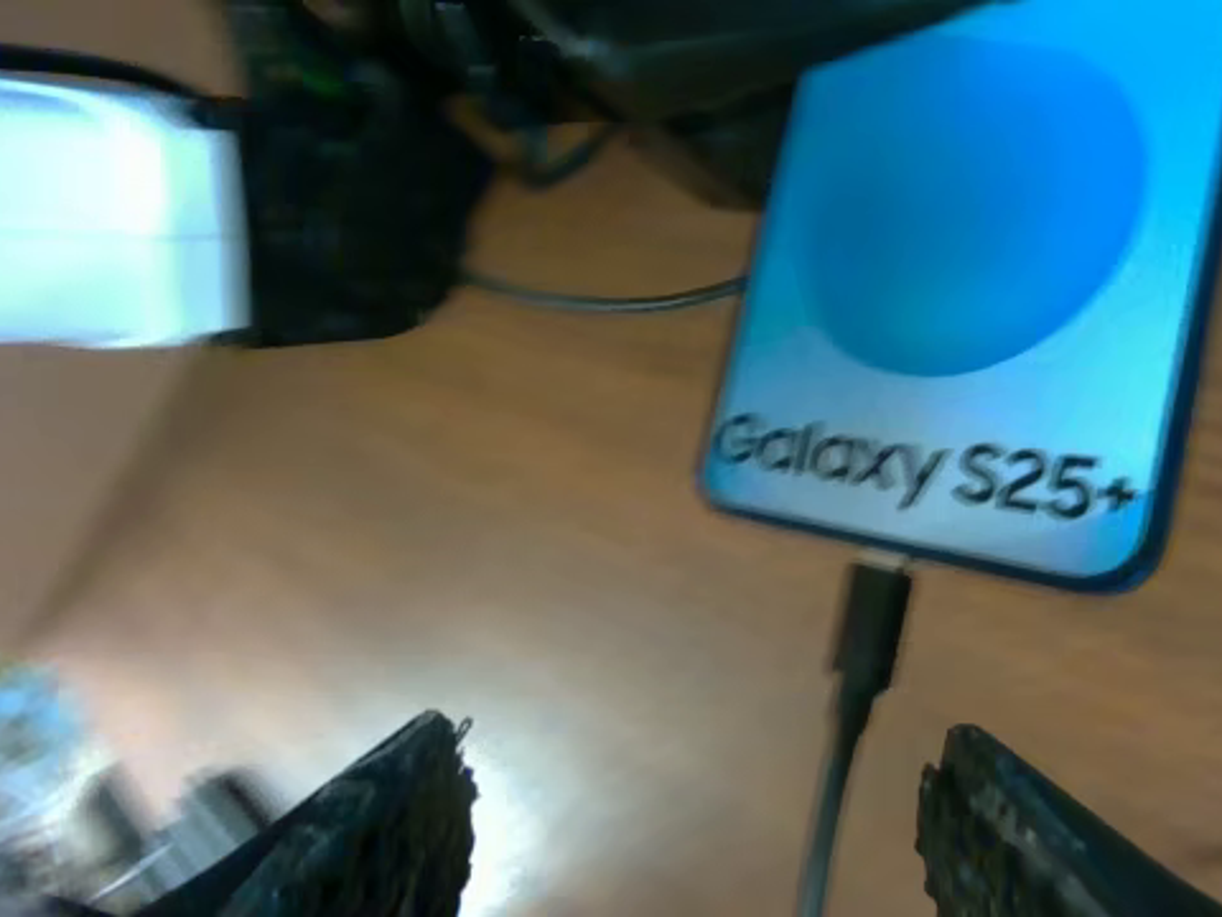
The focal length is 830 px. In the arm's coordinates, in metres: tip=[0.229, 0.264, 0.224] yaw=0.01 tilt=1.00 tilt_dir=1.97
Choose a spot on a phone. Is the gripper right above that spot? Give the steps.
Phone: pixel (950, 421)
Spot straight below the gripper: (1059, 832)
Gap right in the image: about 0.027 m (measured in the arm's xy plane; from this camera angle, the point appears left of the landing spot)
Gap up in the image: about 0.049 m
Image right, in the arm's axes = (cos(yaw), sin(yaw)) = (cos(0.01), sin(0.01)) = (1.000, 0.010)
Image up, in the arm's axes = (-sin(yaw), cos(yaw)) = (-0.010, 1.000)
Move = gap right * image right + gap up * image up = 0.027 * (1.000, 0.010) + 0.049 * (-0.010, 1.000) = (0.027, 0.049) m
Target = tip + move = (0.229, 0.264) + (0.027, 0.049) = (0.256, 0.313) m
Length of the move = sqrt(0.027^2 + 0.049^2) = 0.056 m
Lined up (within 0.02 m)? 0.056 >= 0.02, so no
